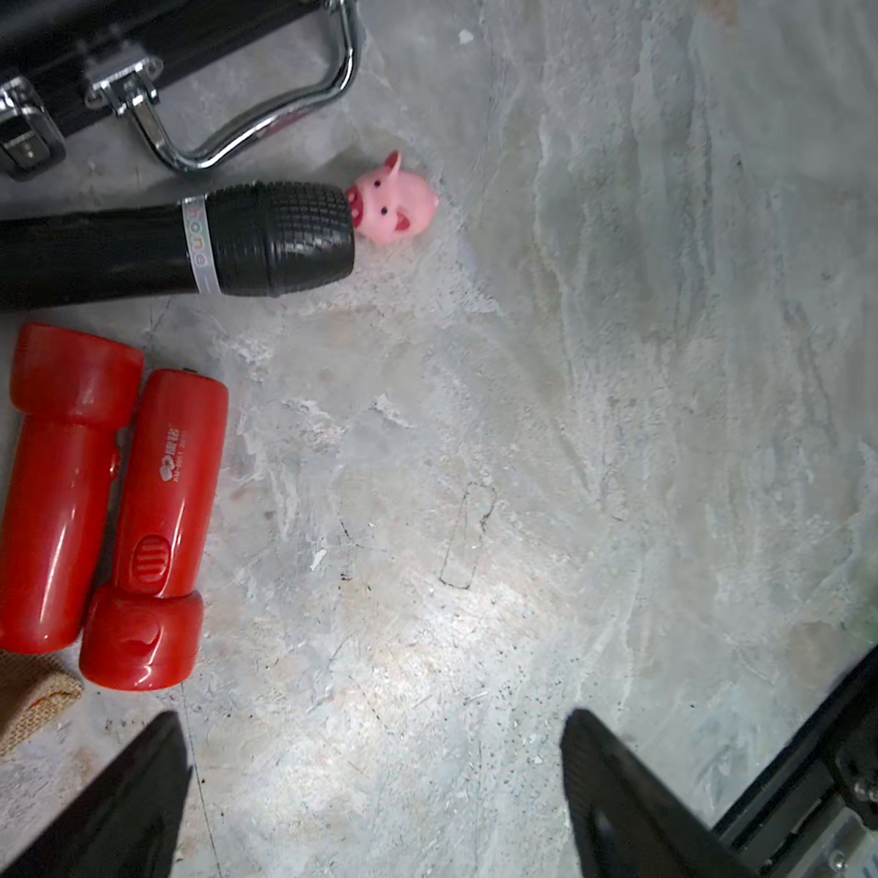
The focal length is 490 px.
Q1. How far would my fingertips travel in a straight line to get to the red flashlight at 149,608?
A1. 13.8 cm.

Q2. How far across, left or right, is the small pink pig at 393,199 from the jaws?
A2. Right: 1.0 cm.

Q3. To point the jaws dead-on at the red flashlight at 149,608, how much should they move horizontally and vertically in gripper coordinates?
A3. Left: 9.0 cm, then down: 5.6 cm.

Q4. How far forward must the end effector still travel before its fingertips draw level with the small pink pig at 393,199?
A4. 18.3 cm.

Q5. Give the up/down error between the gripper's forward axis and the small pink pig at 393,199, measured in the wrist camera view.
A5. Up: 8.2 cm.

